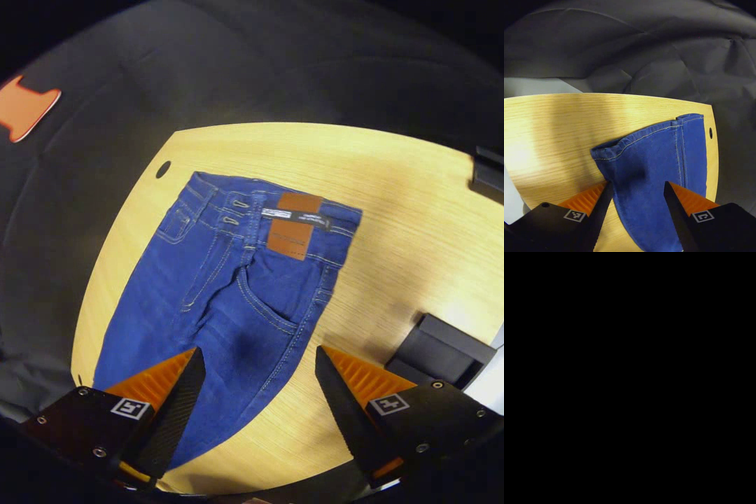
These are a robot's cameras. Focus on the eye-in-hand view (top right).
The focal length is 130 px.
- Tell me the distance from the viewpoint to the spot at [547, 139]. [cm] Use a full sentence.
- The z-distance from the camera to the spot at [547, 139] is 10.9 centimetres.
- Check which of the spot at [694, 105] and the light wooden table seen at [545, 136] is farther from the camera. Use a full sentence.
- Of the pair the spot at [694, 105] and the light wooden table seen at [545, 136], the one farther out is the spot at [694, 105].
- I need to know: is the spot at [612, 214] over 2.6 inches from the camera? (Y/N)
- Y
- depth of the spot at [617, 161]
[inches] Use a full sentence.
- Relative to the camera, the spot at [617, 161] sits at a depth of 6.2 inches.
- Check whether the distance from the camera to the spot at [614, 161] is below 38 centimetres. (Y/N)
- Y
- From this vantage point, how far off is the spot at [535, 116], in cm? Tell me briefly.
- The depth of the spot at [535, 116] is 10.3 centimetres.
